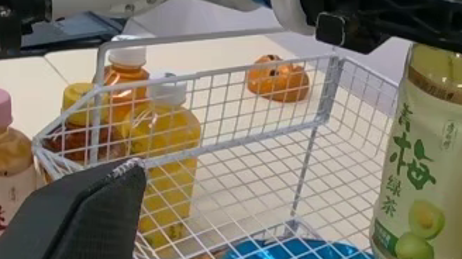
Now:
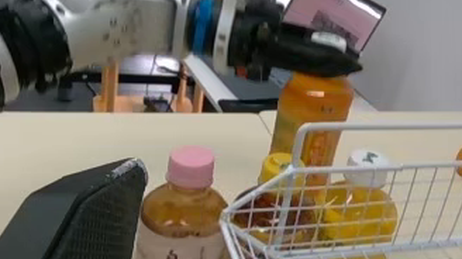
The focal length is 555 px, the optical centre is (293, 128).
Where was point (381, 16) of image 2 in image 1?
out of view
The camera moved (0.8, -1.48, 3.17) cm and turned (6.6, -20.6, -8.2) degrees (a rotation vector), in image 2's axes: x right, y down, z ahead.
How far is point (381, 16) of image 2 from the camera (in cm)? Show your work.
Match in image 1: out of view, so can't triangulate
Estimated depth ≈ 112.9 cm
